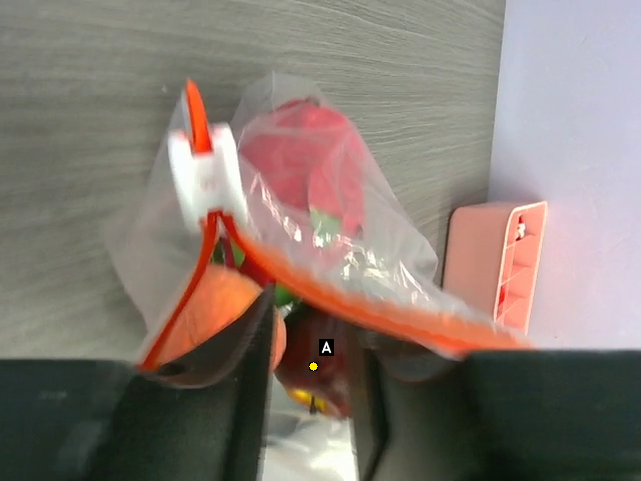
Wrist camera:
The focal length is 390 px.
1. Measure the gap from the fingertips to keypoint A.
~10.7 centimetres.
